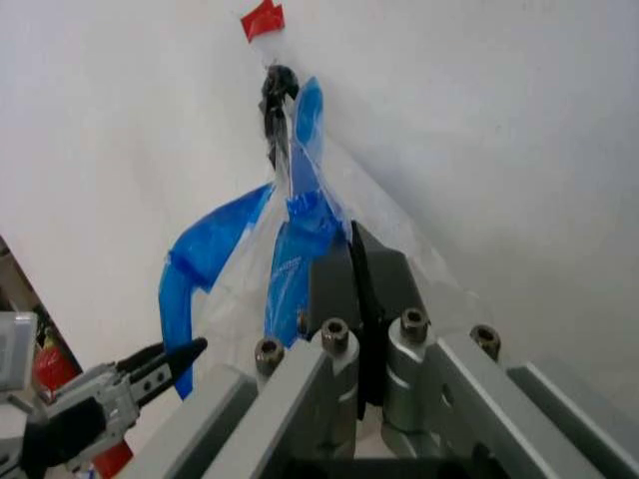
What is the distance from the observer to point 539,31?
341 millimetres

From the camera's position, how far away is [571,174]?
0.374m

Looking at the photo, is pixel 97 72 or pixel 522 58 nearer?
pixel 522 58

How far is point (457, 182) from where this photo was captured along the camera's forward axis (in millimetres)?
415

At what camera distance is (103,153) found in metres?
0.577

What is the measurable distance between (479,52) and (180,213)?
489 mm

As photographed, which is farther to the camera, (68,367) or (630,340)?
(68,367)

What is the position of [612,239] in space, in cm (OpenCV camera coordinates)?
(36.0, -0.2, 38.4)

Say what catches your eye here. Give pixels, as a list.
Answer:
- blue tape strip [300, 240]

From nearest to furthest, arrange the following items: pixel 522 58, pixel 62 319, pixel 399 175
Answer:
pixel 522 58 < pixel 399 175 < pixel 62 319

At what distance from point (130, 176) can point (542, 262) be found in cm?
65.9

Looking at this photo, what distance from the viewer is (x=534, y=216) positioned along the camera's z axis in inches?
15.78

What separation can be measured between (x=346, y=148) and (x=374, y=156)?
39 mm

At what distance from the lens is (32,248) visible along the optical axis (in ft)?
2.421

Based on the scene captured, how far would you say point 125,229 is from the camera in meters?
0.624

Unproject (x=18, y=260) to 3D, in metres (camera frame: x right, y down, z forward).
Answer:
(-0.716, 0.033, 0.769)

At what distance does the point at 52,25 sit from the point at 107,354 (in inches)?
21.42

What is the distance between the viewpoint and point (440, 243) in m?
0.447
